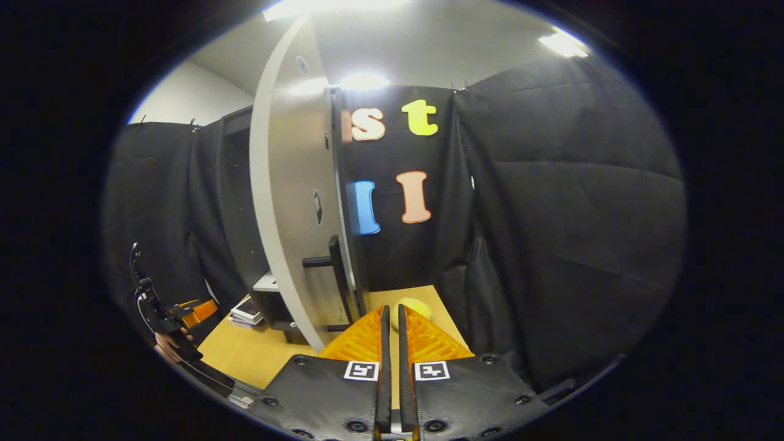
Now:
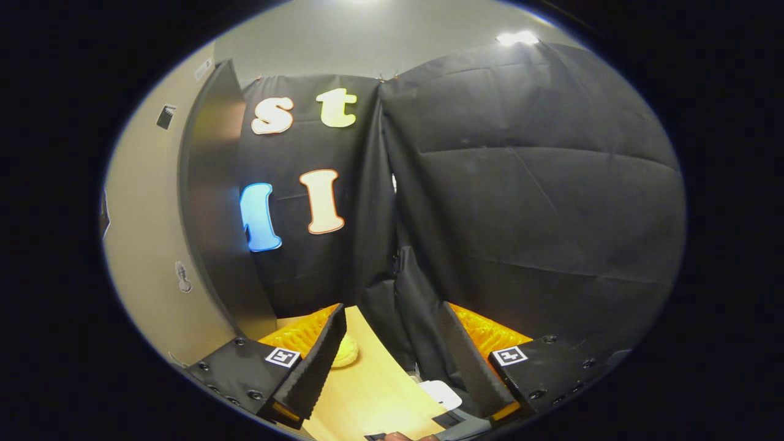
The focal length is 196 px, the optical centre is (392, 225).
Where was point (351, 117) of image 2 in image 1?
[434, 127]
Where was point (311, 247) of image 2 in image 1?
[403, 233]
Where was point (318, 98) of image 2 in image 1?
[403, 109]
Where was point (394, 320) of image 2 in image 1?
[460, 301]
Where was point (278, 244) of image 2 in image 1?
[377, 229]
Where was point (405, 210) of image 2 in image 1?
[481, 208]
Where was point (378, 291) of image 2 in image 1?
[452, 275]
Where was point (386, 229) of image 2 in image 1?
[464, 222]
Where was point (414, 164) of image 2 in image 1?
[489, 171]
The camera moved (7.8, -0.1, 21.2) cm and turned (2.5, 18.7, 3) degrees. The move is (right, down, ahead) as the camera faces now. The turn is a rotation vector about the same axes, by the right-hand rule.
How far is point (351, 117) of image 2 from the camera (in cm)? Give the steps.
Match in image 1: (434, 127)
Lens distortion: too large to triangulate
Depth by eye ≈ 84.4 cm
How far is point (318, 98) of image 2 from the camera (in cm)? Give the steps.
Match in image 1: (403, 109)
Lens distortion: too large to triangulate
Depth by eye ≈ 74.3 cm
